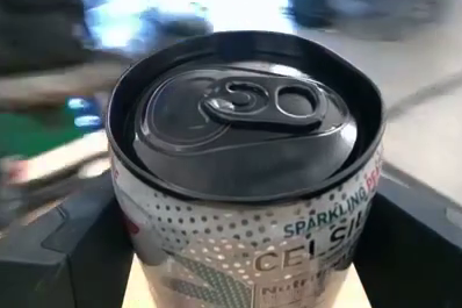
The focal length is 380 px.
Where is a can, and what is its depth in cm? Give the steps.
Position in the image: (245, 120)
Opposite edges: (113, 179), (377, 179)
Size in pixels = 377 - 113 = 264 px
Actual size ~ 4.9 cm
Distance = focal length * actual size / size in pixels = 380 * 4.9 / 264 = 7.1 cm
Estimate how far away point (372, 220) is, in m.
0.09
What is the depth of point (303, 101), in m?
0.08
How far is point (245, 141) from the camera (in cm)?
7.0
